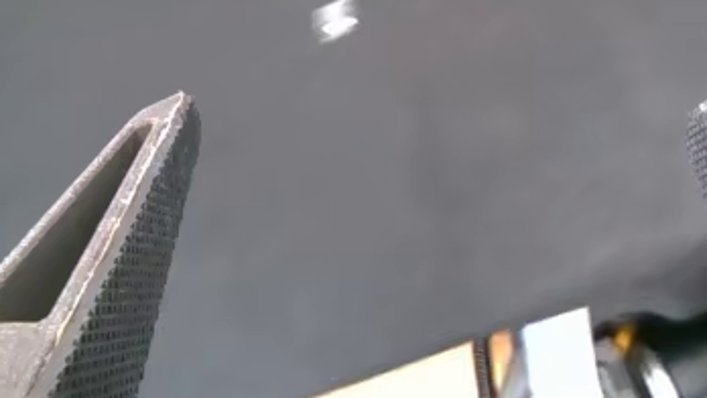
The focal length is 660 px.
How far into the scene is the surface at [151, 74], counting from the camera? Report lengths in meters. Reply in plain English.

It's roughly 0.464 m from the lens.

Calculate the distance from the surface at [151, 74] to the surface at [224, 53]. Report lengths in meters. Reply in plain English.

0.054 m

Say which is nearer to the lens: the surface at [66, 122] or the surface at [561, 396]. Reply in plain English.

the surface at [561, 396]

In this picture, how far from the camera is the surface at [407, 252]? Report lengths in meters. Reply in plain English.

It's about 0.424 m away.

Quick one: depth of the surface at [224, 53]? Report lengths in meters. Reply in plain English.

The depth is 0.458 m.

